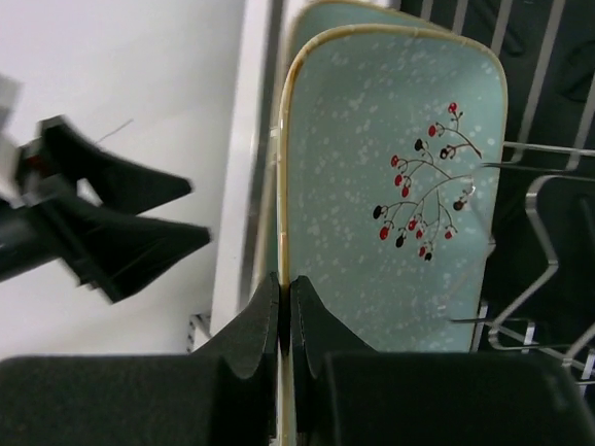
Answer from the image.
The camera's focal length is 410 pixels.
Question: Which one's further back, the spot at (500, 101) or the spot at (303, 220)?
Answer: The spot at (500, 101) is further.

Question: Find the distance between the spot at (376, 150) and the camera. Give it in centimetres.
Answer: That's 18.3 cm.

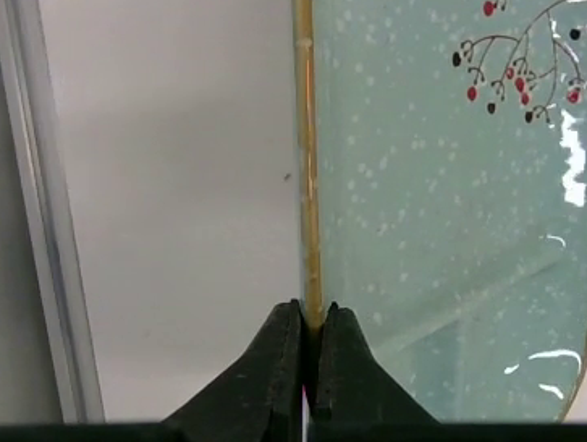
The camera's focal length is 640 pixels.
Question: Find the distance between the spot at (60, 107) and the camera. Give it in centimetres.
Answer: That's 38.6 cm.

